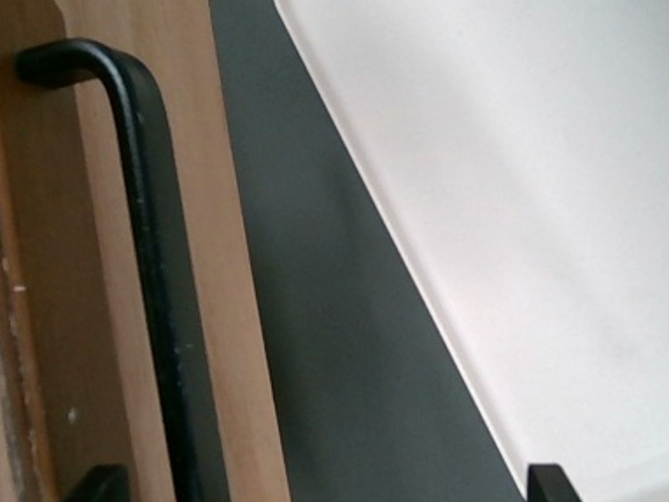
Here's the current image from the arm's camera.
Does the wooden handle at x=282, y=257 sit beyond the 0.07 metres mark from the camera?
can't see any wooden handle

depth check: the spot at x=475, y=144 beyond the black handle at x=172, y=350?
yes

